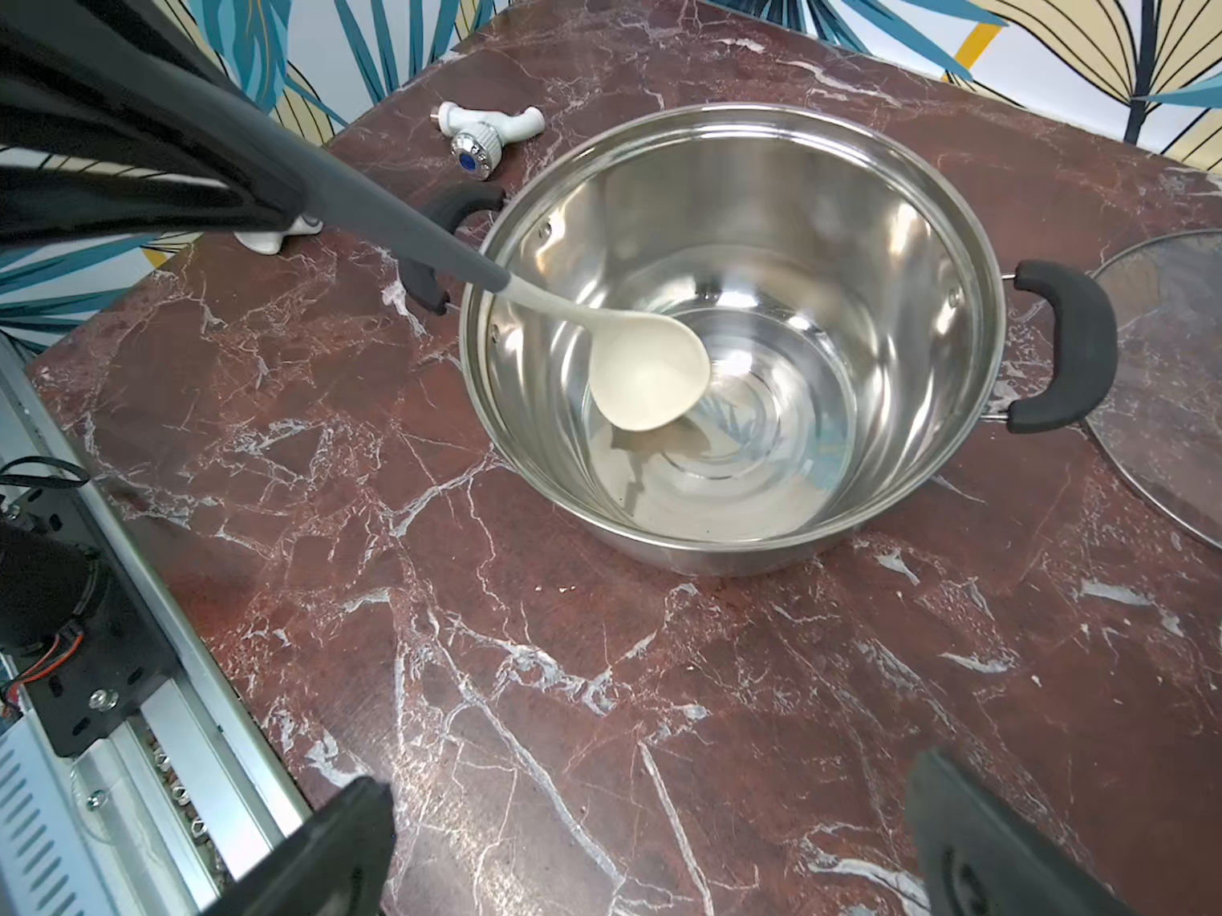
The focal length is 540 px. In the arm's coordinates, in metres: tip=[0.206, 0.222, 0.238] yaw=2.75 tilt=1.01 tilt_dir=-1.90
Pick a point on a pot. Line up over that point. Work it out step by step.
Pot: pixel (765, 222)
Going straight down, the gripper lands at: (690, 811)
Offset right in the picture ≈ 0.061 m
Offset up in the picture ≈ 0.303 m
Picture right, in the arm's axes = (cos(yaw), sin(yaw)) = (cos(2.75), sin(2.75)) = (-0.924, 0.382)
Picture up, in the arm's axes = (-sin(yaw), cos(yaw)) = (-0.382, -0.924)
Move = offset right * picture right + offset up * picture up = 0.061 * (-0.924, 0.382) + 0.303 * (-0.382, -0.924) = (-0.172, -0.257) m
New position = tip + move = (0.206, 0.222) + (-0.172, -0.257) = (0.034, -0.035) m
Distance to move = sqrt((-0.172)^2 + (-0.257)^2) = 0.309 m
Lined up before the move (within 0.02 m)? 0.309 >= 0.02, so no
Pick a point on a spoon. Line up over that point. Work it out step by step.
Spoon: pixel (647, 378)
Going straight down, the gripper lands at: (690, 811)
Offset right in the picture ≈ -0.018 m
Offset up in the picture ≈ 0.208 m
Picture right, in the arm's axes = (cos(yaw), sin(yaw)) = (cos(2.75), sin(2.75)) = (-0.924, 0.382)
Picture up, in the arm's axes = (-sin(yaw), cos(yaw)) = (-0.382, -0.924)
Move = offset right * picture right + offset up * picture up = -0.018 * (-0.924, 0.382) + 0.208 * (-0.382, -0.924) = (-0.063, -0.199) m
New position = tip + move = (0.206, 0.222) + (-0.063, -0.199) = (0.143, 0.023) m
Distance to move = sqrt((-0.063)^2 + (-0.199)^2) = 0.209 m
Lined up before the move (within 0.02 m)? 0.209 >= 0.02, so no
